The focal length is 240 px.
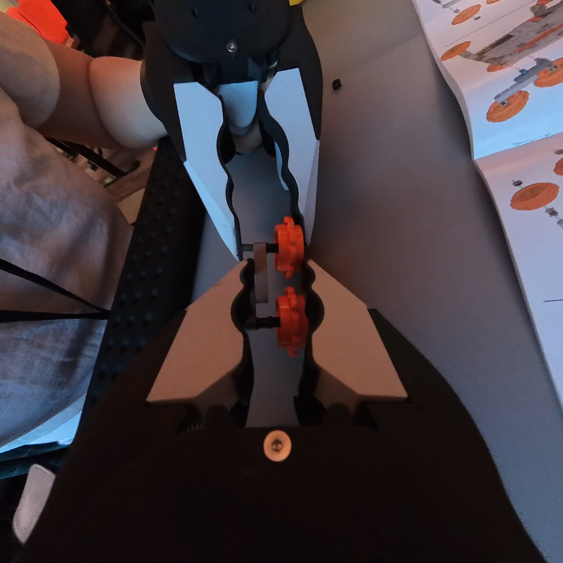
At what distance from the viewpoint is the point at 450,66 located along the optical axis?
0.485ft

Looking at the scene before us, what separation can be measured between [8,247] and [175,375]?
25.7 centimetres

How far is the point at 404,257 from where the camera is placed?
0.443 feet

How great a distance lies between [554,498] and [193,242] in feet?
0.836

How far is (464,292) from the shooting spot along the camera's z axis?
0.116 metres

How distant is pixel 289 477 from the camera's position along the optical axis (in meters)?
0.046

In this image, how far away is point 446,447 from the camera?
2.09 inches

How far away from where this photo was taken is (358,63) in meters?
0.203

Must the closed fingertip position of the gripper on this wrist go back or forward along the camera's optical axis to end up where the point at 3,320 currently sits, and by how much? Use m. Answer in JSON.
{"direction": "forward", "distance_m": 0.039}

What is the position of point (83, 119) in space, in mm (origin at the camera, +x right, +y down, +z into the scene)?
(-256, -210, 306)

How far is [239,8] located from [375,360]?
0.611 feet

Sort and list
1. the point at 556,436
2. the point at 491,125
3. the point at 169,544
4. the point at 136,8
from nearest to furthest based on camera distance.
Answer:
the point at 169,544
the point at 556,436
the point at 491,125
the point at 136,8

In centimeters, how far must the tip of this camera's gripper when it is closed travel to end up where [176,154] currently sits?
21.2

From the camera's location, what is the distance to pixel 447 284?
121 mm

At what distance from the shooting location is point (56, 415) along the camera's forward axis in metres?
0.262

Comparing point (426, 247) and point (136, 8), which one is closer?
point (426, 247)

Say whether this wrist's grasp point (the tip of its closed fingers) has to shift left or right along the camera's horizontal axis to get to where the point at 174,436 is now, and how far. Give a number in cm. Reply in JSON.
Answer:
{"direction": "left", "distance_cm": 2.2}

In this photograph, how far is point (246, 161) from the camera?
23.7 cm

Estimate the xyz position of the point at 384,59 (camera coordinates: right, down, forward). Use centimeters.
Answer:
(8.3, -17.9, 19.0)

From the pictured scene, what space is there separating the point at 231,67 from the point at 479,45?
15.1 centimetres

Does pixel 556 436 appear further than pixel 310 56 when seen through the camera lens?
No

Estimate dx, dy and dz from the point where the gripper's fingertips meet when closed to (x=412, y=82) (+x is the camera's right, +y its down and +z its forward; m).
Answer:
(0.096, -0.131, 0.017)

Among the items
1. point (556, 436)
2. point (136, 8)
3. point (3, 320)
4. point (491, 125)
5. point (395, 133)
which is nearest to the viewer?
point (556, 436)

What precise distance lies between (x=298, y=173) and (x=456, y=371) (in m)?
0.132

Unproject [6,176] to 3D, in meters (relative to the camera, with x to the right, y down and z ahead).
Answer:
(-0.241, -0.092, 0.207)

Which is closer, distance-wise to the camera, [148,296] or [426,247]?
[426,247]

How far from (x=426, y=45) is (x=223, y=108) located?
16.4 centimetres
